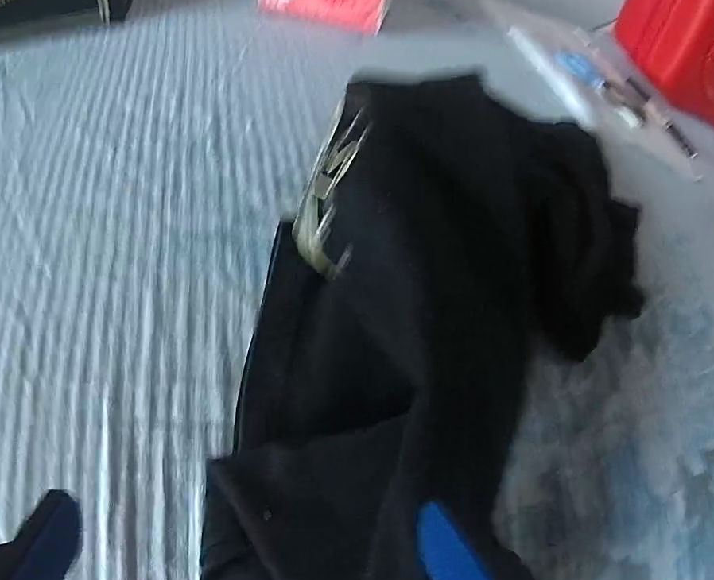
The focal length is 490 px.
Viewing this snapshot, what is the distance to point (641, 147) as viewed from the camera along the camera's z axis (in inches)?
17.26

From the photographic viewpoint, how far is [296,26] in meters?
0.414

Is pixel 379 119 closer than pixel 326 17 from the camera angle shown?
Yes

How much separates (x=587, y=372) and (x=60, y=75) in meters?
0.445

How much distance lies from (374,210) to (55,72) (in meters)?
0.351

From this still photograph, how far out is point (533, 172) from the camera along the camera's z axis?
0.820ft

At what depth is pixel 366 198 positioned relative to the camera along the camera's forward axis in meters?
0.153

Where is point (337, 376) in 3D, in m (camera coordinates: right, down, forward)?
(-0.009, 0.039, 0.222)

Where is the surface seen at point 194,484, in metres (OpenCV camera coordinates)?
(-0.068, 0.084, 0.190)

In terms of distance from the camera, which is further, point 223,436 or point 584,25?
point 584,25

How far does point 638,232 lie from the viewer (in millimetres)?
356

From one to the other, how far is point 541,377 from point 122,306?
0.229m

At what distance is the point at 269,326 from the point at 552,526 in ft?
0.585

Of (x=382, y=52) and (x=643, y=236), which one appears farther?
(x=382, y=52)

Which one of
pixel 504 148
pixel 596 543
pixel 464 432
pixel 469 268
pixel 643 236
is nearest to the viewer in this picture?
pixel 464 432

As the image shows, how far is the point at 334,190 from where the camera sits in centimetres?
16.1

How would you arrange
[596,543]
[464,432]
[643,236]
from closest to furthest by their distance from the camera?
[464,432]
[596,543]
[643,236]

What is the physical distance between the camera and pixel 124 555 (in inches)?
6.53

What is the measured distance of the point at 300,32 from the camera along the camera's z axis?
40.7 cm

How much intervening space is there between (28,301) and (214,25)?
0.315m

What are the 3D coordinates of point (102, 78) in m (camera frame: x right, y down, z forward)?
(-0.191, -0.180, 0.331)

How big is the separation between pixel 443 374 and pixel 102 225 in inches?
8.51

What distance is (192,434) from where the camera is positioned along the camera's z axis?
7.97 inches
